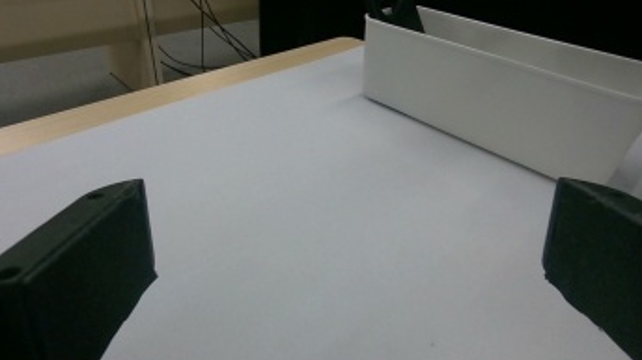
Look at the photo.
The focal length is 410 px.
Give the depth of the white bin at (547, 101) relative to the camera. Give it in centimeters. Around 33.9 cm.
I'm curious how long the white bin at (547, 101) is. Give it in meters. Around 0.258 m.
